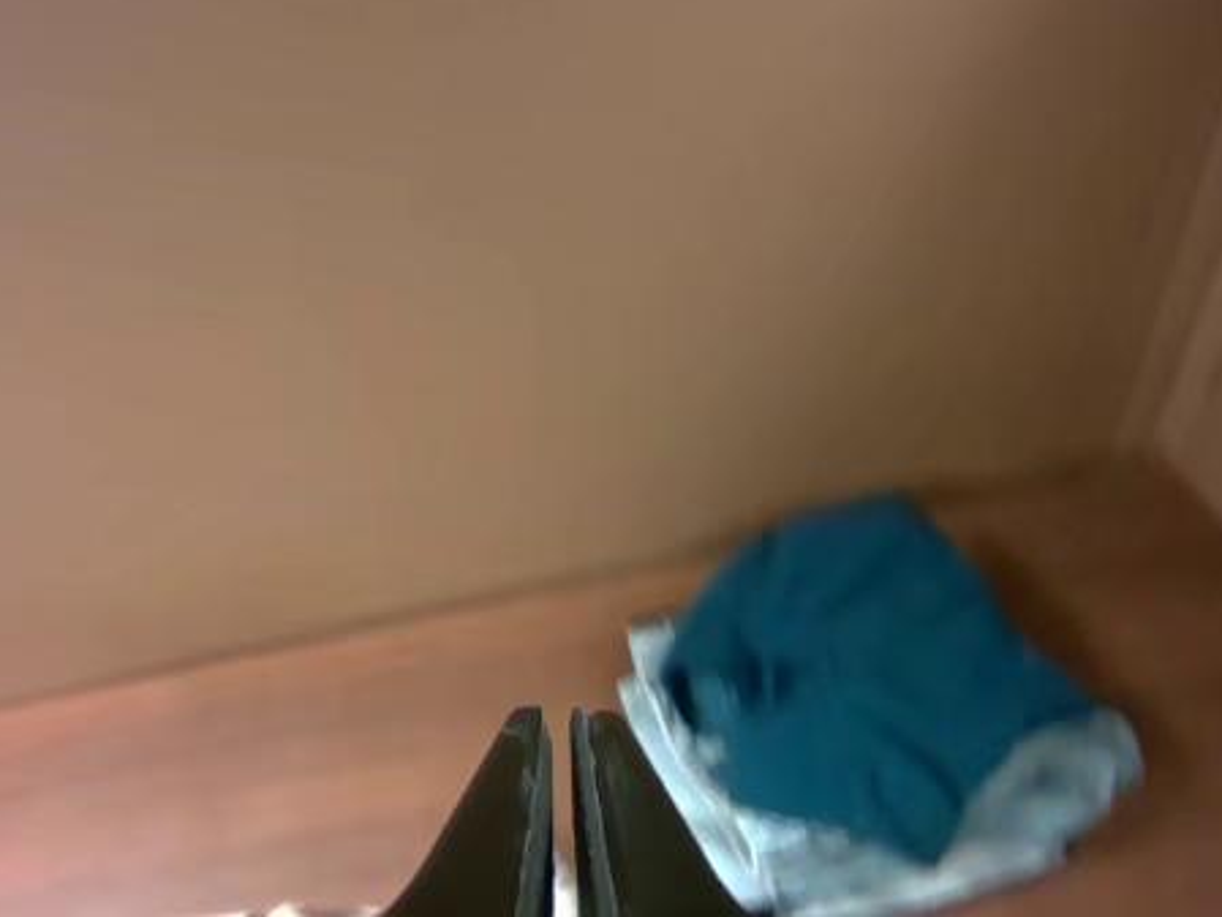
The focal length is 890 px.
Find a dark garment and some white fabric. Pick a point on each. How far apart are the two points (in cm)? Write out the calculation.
Dark garment: at (855, 673), depth ≈ 56.2 cm
White fabric: at (790, 863), depth ≈ 52.8 cm
Gap in the image plane ≈ 11.7 cm
Depth gap = 56.2 - 52.8 = 3.4 cm
Distance = √(gap in the image plane² + depth gap²) = √(11.7² + 3.4²) = 12.2 cm
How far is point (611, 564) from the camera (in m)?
0.801
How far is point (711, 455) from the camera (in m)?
0.720
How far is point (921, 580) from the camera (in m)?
0.605
